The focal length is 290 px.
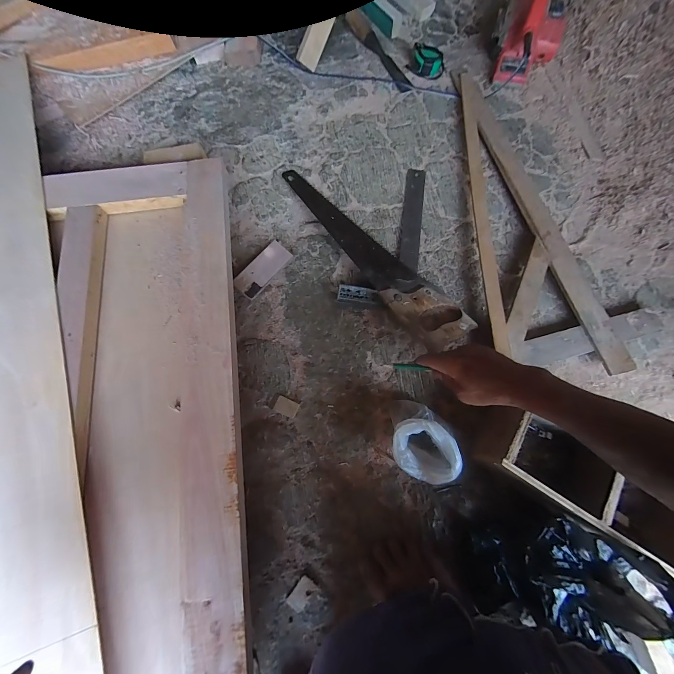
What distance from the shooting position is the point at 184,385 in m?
0.444

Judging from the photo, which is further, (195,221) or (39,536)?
(195,221)

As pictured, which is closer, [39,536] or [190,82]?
[39,536]

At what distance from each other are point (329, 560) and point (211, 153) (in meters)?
0.864

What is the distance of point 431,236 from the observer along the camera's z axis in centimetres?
62.6

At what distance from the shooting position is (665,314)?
563mm

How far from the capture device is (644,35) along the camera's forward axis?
64.8cm

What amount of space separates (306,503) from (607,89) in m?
1.103

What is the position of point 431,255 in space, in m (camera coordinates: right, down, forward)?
(0.201, -0.173, 0.617)

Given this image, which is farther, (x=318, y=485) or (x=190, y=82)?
(x=190, y=82)

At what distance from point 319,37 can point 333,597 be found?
113.8 centimetres

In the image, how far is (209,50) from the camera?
72.1 centimetres

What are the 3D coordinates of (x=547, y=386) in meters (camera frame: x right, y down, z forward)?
(0.258, 0.060, 0.354)

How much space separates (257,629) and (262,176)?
84.2 centimetres

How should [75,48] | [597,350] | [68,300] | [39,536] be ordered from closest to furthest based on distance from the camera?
1. [39,536]
2. [68,300]
3. [597,350]
4. [75,48]

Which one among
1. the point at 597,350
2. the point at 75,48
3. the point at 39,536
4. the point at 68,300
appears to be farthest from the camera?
the point at 75,48

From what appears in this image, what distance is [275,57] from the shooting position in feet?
2.438

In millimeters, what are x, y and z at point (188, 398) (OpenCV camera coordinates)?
(-224, 93, 438)

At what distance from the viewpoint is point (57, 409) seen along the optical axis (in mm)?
431

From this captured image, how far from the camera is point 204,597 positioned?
1.217 feet

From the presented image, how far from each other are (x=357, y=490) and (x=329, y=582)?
0.461ft

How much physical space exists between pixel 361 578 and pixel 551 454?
1.201ft

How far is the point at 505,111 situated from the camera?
0.713 metres
